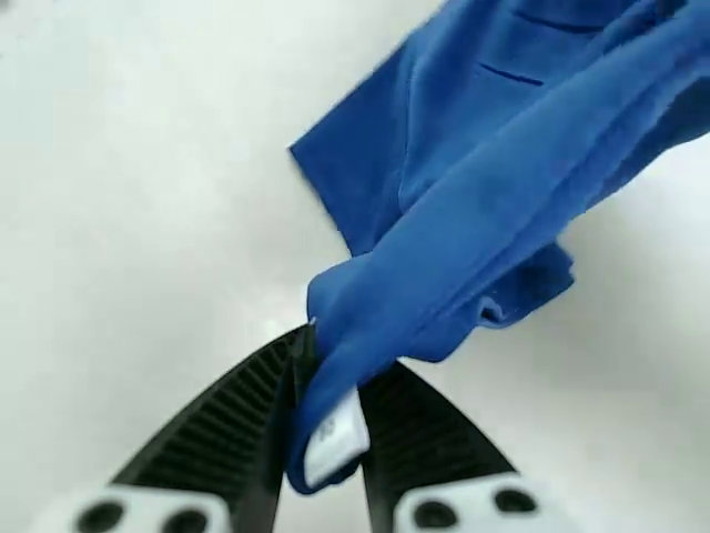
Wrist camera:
1. Checking: how far is the spot at <237, 151> from my camera right now? Reply in plain English.
Depth: 32.2 centimetres.
2. Report the depth value at the spot at <606, 512>. Reply in plain English.
Close to 27.3 centimetres.
3. the depth at the spot at <326, 210>? Reply in plain English.
The depth is 30.8 centimetres.
4. What's the distance from my viewpoint to the spot at <168, 116>? Reply in plain English.
Its depth is about 33.4 centimetres.
